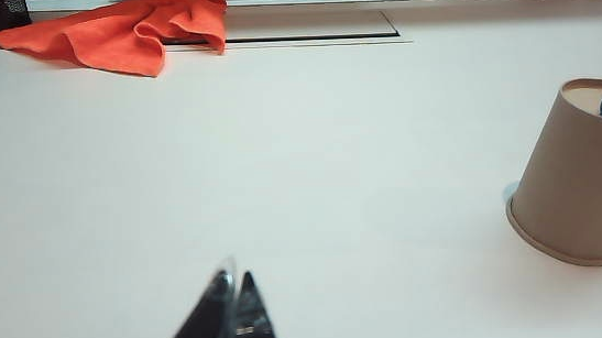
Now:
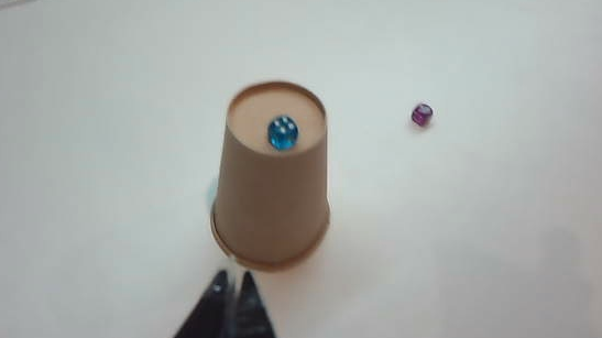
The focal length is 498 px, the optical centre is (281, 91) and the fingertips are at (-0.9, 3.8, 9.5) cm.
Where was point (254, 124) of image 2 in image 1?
[587, 102]
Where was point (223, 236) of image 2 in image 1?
[521, 218]
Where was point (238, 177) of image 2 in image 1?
[561, 148]
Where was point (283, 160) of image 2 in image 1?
out of view
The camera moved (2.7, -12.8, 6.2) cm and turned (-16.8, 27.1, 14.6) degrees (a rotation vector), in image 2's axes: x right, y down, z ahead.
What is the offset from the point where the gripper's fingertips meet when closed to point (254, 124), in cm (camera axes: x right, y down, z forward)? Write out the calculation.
In image 1: (587, 102)
Lens distortion: small
Without the rotation = (587, 102) rotated by (16.8, -27.1, -14.6) degrees = (304, -82)
Shift in y = -82 - 124 = -206 px
Pixels from centre = -82 - 91 = -173 px
Depth = (focal length · move down - pixels from centre · move ahead) / shift = (498 · (-12.8) - (-173) · 6.2) / (-206) = (-6374.4 - (-1072.6)) / (-206) = -5301.8 / (-206) = 25.7 cm
Right of the camera = (x - centre x) · depth / focal length = (254 - 281) · 25.7 / 498 = -1.4 cm
Down from the camera = (y - centre y) · depth / focal length = (124 - 91) · 25.7 / 498 = 1.7 cm
From the fingertips = (right, down, depth) - fingertips = (-1.4, 1.7, 25.7) - (-0.9, 3.8, 9.5) = (-0.5, -2.1, 16.2) cm
Is that point where the fingertips would close? no
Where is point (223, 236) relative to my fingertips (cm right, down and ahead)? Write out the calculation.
In image 1: (521, 218)
Lens distortion: small
Without the rotation = (521, 218) rotated by (16.8, -27.1, -14.6) degrees = (271, 35)
Shift in y = 35 - 236 = -201 px
Pixels from centre = 35 - 91 = -56 px
Depth = (focal length · move down - pixels from centre · move ahead) / shift = (498 · (-12.8) - (-56) · 6.2) / (-201) = (-6374.4 - (-347.2)) / (-201) = -6027.2 / (-201) = 30.0 cm
Right of the camera = (x - centre x) · depth / focal length = (223 - 281) · 30.0 / 498 = -3.5 cm
Down from the camera = (y - centre y) · depth / focal length = (236 - 91) · 30.0 / 498 = 8.7 cm
From the fingertips = (right, down, depth) - fingertips = (-3.5, 8.7, 30.0) - (-0.9, 3.8, 9.5) = (-2.6, 4.9, 20.5) cm
Is that point where the fingertips would close? no
